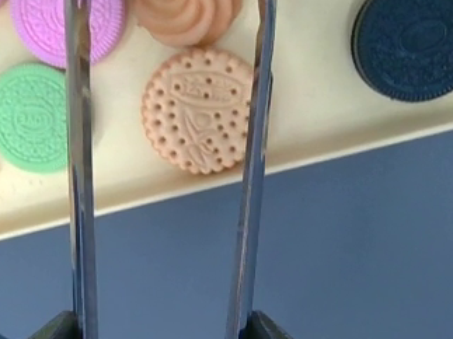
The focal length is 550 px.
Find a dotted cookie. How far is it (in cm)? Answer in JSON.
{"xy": [199, 111], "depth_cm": 21.4}
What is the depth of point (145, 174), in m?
0.24
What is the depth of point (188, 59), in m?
0.21
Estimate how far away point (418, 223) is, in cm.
23.4
